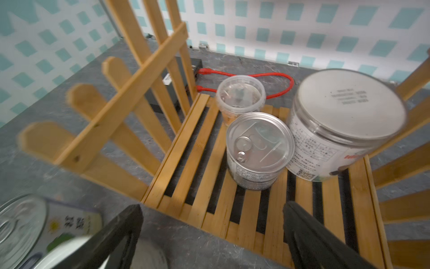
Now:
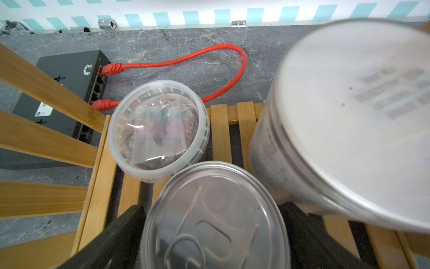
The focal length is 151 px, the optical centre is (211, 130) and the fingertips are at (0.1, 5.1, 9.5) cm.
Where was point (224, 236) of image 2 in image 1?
[263, 142]
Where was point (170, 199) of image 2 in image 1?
[239, 123]
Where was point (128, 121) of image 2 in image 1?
[224, 89]
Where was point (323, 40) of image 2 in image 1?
[325, 74]
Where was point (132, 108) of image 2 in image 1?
[227, 85]
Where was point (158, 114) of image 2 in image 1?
[240, 90]
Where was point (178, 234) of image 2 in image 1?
[241, 136]
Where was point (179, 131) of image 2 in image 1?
[250, 99]
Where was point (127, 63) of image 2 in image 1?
[214, 70]
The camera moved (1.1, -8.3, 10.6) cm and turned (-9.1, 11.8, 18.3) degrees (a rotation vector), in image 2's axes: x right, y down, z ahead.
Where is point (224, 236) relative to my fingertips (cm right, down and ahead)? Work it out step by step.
Match in image 1: (263, 142)
Lens distortion: small
With the camera's turn undone = (263, 142) rotated by (9.1, -11.8, -18.3) degrees = (228, 107)
Disparity in y = 107 − 236 = -129 px
Pixels from centre = 107 − 130 = -23 px
Depth = (focal length × move down − pixels from centre × move ahead) / disparity = (151 × (-8.3) − (-23) × 10.6) / (-129) = (-1253.3 − (-243.8)) / (-129) = -1009.5 / (-129) = 7.8 cm
Right of the camera ≈ 0.7 cm
Down from the camera ≈ 5.2 cm
From the fingertips = (right, down, depth) − fingertips = (0.7, 5.2, 7.8) − (0.1, 5.1, 9.5) = (0.6, 0.1, -1.7) cm
Is that point where the fingertips would close? yes
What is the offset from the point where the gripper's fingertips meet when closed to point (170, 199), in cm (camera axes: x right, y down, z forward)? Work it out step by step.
Match in image 1: (239, 123)
Lens distortion: small
With the camera's turn undone = (239, 123) rotated by (9.1, -11.8, -18.3) degrees = (201, 96)
Disparity in y = 96 − 199 = -103 px
Pixels from centre = 96 − 130 = -34 px
Depth = (focal length × move down − pixels from centre × move ahead) / disparity = (151 × (-8.3) − (-34) × 10.6) / (-103) = (-1253.3 − (-360.4)) / (-103) = -892.9 / (-103) = 8.7 cm
Right of the camera ≈ -2.4 cm
Down from the camera ≈ 3.7 cm
From the fingertips = (right, down, depth) − fingertips = (-2.4, 3.7, 8.7) − (0.1, 5.1, 9.5) = (-2.5, -1.4, -0.8) cm
Is that point where the fingertips would close? maybe
